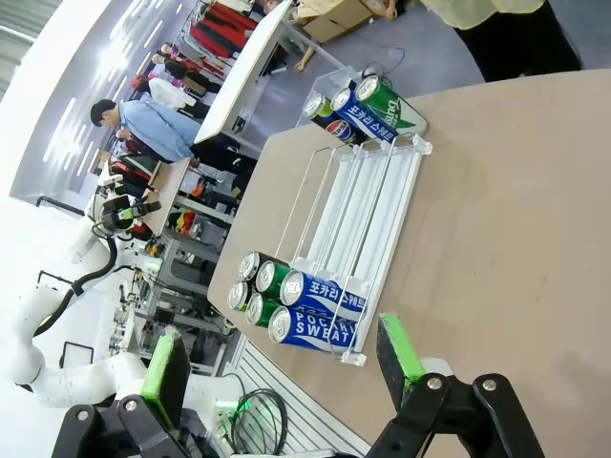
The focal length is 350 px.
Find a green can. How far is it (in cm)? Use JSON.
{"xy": [272, 272], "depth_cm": 53.6}
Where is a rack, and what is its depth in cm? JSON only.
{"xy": [357, 231], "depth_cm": 61.9}
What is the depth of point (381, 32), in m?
2.609
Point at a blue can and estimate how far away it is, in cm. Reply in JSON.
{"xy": [308, 293], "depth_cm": 46.4}
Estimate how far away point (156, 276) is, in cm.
232.0
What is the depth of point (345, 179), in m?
0.703
